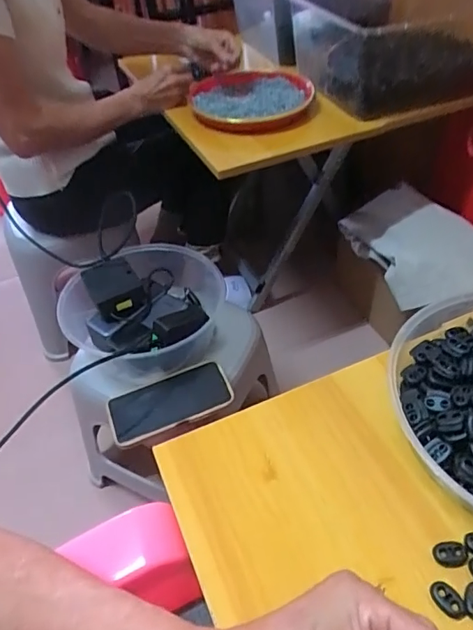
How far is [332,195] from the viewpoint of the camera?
1.15 meters

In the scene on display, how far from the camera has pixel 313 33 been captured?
3.650 ft

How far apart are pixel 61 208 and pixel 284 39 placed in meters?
0.57

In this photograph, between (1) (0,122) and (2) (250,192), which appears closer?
(1) (0,122)

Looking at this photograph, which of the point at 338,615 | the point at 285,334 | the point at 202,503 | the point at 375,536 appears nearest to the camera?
the point at 338,615

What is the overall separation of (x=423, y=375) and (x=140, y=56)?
1.04 meters

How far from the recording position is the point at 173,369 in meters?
0.70

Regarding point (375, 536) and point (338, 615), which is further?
point (375, 536)

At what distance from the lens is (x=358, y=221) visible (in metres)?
1.14

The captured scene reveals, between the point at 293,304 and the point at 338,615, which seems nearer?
the point at 338,615

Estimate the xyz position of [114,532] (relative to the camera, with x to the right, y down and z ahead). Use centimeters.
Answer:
(-9.1, 16.3, 36.6)

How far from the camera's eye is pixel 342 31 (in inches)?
39.65

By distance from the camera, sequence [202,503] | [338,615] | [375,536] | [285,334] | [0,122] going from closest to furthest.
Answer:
[338,615]
[375,536]
[202,503]
[0,122]
[285,334]

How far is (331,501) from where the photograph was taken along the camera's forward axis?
0.36 metres

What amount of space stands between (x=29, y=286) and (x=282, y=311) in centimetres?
61.5

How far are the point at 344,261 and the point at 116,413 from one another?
2.351ft

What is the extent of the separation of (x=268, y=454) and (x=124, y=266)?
441mm

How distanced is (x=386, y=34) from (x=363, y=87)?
0.10 meters

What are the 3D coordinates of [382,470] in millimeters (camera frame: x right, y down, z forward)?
(108, 115, 361)

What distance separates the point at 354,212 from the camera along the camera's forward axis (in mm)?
1139

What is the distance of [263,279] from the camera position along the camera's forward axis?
3.870ft

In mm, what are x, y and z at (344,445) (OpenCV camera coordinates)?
(84, 101, 378)
